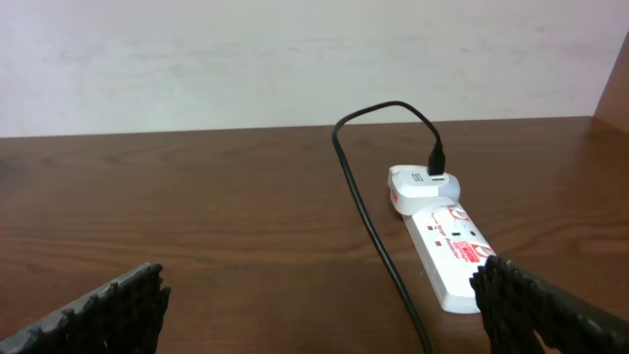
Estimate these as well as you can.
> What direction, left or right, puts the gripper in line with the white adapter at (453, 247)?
right
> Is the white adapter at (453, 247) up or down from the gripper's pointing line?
down
